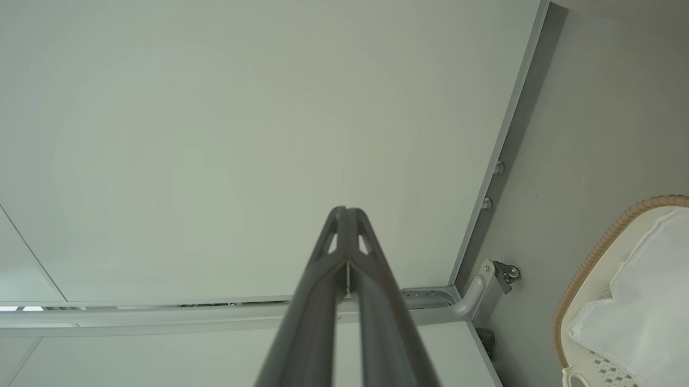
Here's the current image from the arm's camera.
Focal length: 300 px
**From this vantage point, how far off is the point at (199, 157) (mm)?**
640

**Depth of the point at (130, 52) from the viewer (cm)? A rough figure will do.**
52

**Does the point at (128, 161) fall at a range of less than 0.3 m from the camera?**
no

